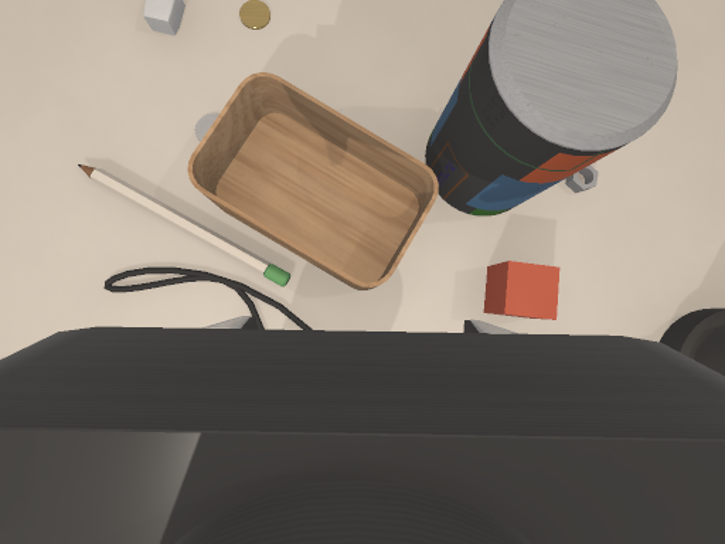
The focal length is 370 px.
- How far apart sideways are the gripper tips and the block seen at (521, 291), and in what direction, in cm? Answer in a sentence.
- For the fingers to line up with the block seen at (521, 291), the hand should shift 9.0 cm to the right.
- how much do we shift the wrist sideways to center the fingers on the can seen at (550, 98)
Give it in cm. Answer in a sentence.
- I need to move sideways to line up with the can seen at (550, 98), and the move is 6.8 cm to the right.
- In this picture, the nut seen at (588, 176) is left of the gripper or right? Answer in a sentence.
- The nut seen at (588, 176) is positioned to the gripper's right.
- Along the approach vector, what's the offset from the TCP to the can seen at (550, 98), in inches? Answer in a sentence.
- For the fingertips to be even with the can seen at (550, 98), the arm must advance 0.4 in.
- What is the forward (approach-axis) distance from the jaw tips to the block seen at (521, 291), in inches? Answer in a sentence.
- The remaining forward travel before the fingers are even with the block seen at (521, 291) is 2.6 in.
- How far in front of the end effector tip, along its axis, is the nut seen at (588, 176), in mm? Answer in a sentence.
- Only counting the approach direction, the nut seen at (588, 176) is forward of the fingertip plane by 119 mm.
